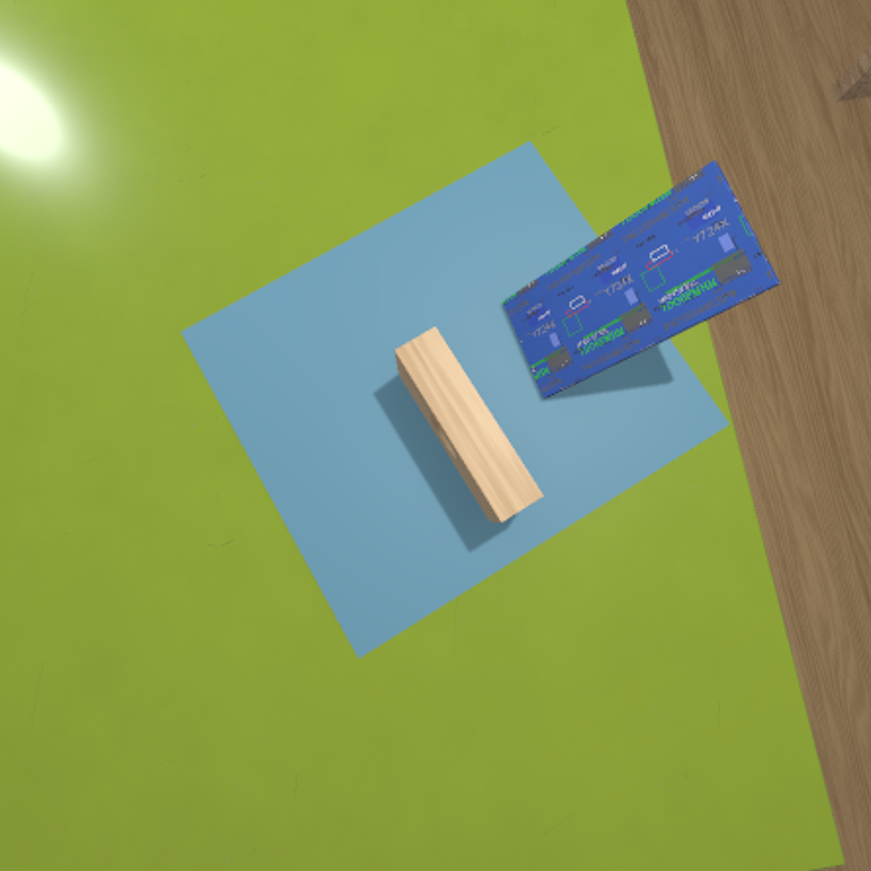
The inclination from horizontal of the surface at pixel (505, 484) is 0 degrees.
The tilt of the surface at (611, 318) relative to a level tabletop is 46 degrees.
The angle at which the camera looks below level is 82 degrees.
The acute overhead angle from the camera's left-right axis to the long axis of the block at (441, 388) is 58 degrees.
